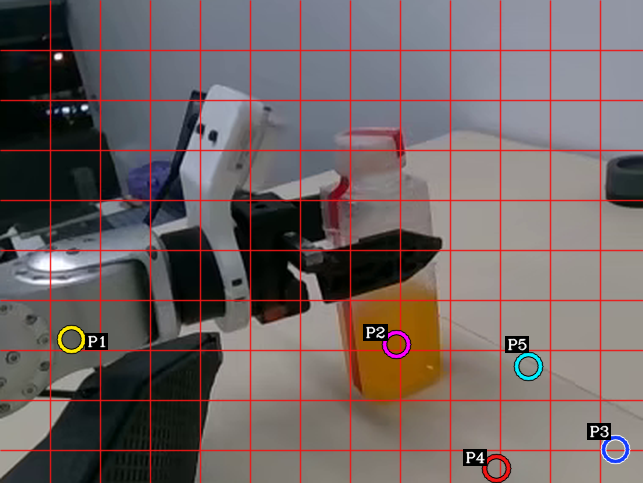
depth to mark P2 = 38.8 centimetres
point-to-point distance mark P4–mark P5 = 9.8 centimetres
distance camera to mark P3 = 33.3 centimetres
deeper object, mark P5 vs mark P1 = mark P5
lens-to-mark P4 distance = 33.3 centimetres
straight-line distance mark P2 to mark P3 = 13.3 centimetres
